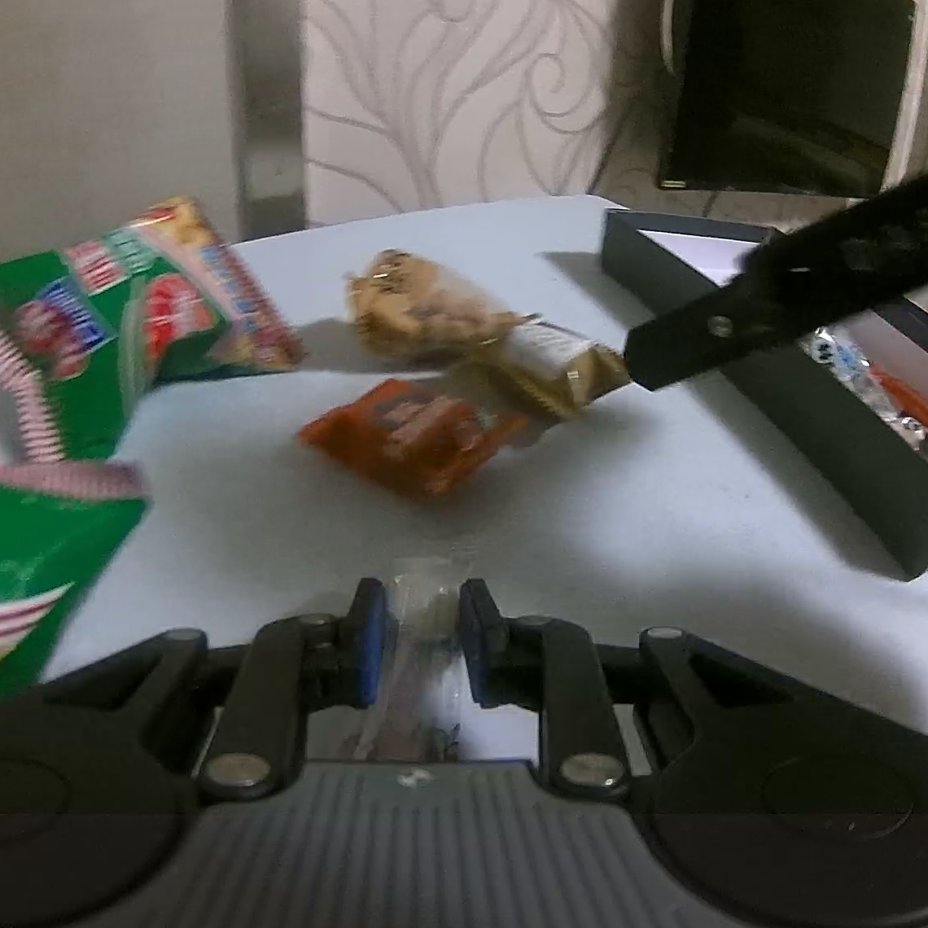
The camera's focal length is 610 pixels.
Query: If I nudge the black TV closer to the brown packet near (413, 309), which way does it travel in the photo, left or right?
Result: left
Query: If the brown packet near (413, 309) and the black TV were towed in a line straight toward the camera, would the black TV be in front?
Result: no
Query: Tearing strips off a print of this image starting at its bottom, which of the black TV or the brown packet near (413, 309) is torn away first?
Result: the brown packet
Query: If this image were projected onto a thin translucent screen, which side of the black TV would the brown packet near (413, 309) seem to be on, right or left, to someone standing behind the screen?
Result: right
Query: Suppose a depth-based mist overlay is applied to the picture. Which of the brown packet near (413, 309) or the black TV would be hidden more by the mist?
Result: the black TV
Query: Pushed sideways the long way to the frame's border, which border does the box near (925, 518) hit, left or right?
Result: left
